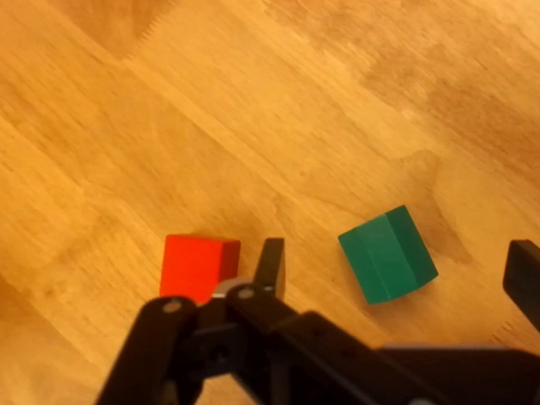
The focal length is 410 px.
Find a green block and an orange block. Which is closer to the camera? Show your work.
Green block: at (388, 255), depth ≈ 19.3 cm
Orange block: at (190, 267), depth ≈ 21.7 cm
Depths: 19.3 < 21.7
Answer: green block
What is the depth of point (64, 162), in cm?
26.4
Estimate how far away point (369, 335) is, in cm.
22.9
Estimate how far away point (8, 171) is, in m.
0.27
